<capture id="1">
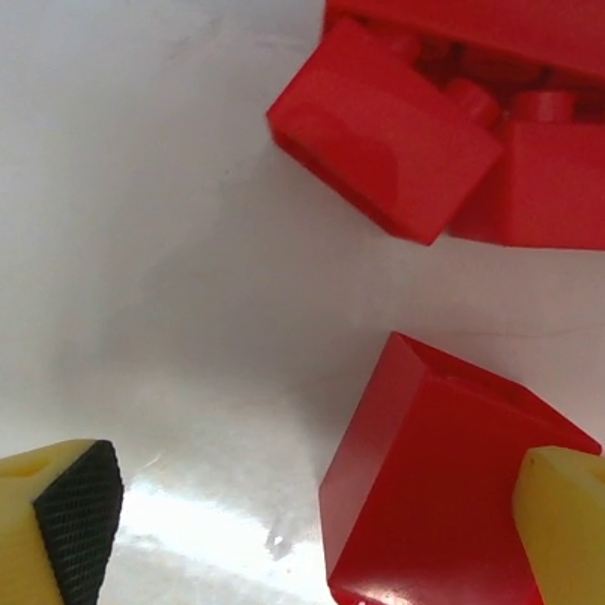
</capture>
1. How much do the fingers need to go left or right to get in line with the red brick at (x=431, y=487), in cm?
1.5cm to the right
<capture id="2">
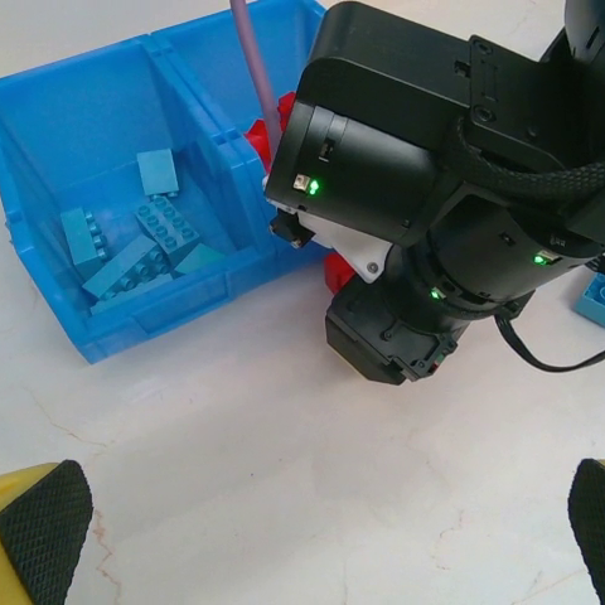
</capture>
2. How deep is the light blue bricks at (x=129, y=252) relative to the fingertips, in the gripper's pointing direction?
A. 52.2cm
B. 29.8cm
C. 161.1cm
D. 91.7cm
B. 29.8cm
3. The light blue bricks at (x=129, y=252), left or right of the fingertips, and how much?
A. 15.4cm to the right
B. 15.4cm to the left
B. 15.4cm to the left
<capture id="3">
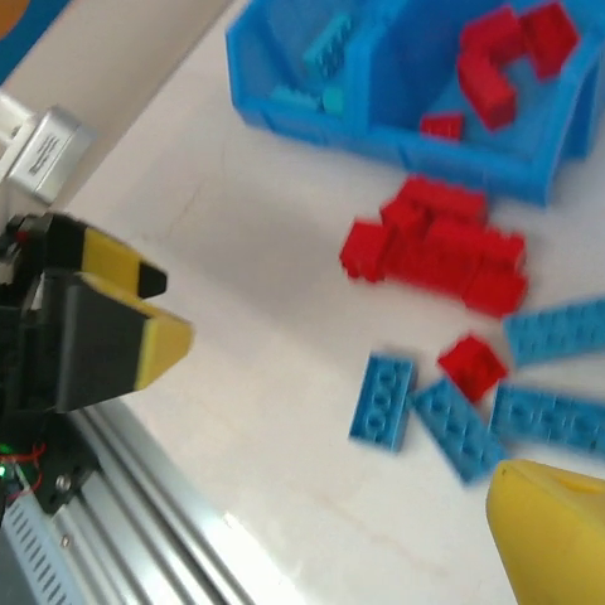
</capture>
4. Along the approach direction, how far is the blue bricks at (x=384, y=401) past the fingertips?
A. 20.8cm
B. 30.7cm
A. 20.8cm
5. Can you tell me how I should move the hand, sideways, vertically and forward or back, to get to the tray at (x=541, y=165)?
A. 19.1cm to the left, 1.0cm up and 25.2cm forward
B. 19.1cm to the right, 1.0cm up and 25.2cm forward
B. 19.1cm to the right, 1.0cm up and 25.2cm forward
